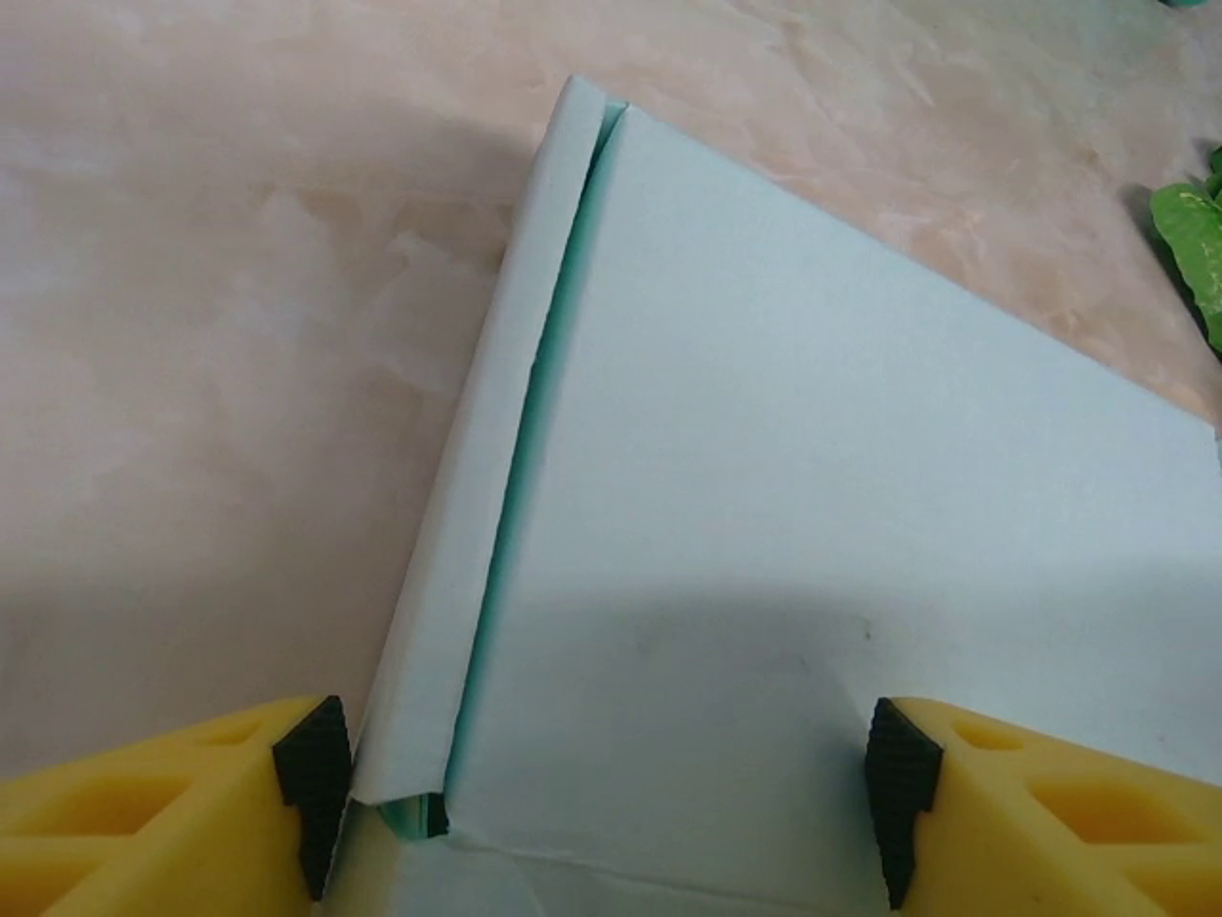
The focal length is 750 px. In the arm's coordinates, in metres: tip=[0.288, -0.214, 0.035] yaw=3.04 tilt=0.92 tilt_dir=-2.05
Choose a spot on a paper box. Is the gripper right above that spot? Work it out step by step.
Paper box: pixel (766, 486)
Where the gripper would land: (604, 739)
Offset right in the image ≈ 0.016 m
Offset up in the image ≈ 0.032 m
Image right, in the arm's axes = (cos(yaw), sin(yaw)) = (cos(3.04), sin(3.04)) = (-0.995, 0.101)
Image up, in the arm's axes = (-sin(yaw), cos(yaw)) = (-0.101, -0.995)
Move = offset right · image right + offset up · image up = 0.016 · (-0.995, 0.101) + 0.032 · (-0.101, -0.995) = (-0.019, -0.030) m
Goal = tip + move = (0.288, -0.214) + (-0.019, -0.030) = (0.269, -0.244) m
Length of the move = √((-0.019)² + (-0.030)²) = 0.036 m
Lined up (within 0.02 m)? 0.036 ≥ 0.02, so no
